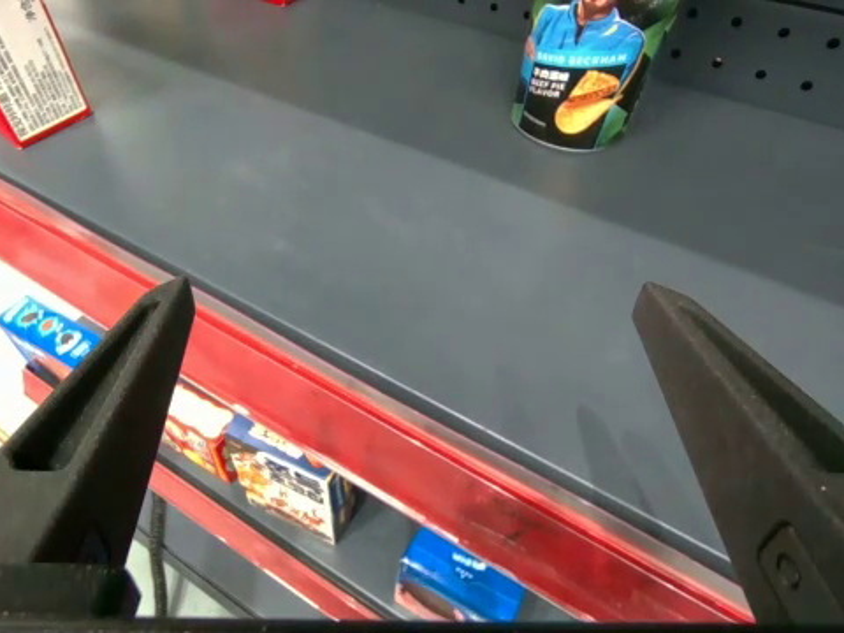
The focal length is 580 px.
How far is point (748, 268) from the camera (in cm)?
28.5
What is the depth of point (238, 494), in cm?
61.5
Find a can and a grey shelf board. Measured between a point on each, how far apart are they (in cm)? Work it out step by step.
Can: at (596, 37), depth ~ 28.4 cm
Grey shelf board: at (299, 159), depth ~ 32.4 cm
Difference across the image ~ 16.0 cm
Depth difference = 32.4 - 28.4 = 4.0 cm
Straight-line distance = sqrt(difference across the image**2 + depth difference**2) = sqrt(16.0**2 + 4.0**2) = 16.5 cm
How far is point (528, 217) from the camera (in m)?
0.301
